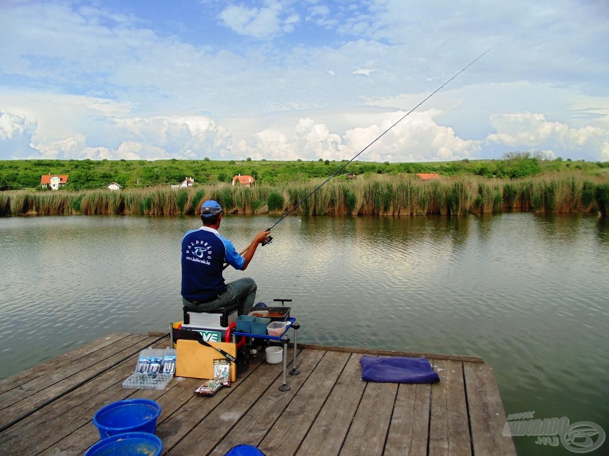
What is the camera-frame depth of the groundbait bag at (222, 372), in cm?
457.8
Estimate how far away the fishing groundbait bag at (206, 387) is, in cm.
435.2
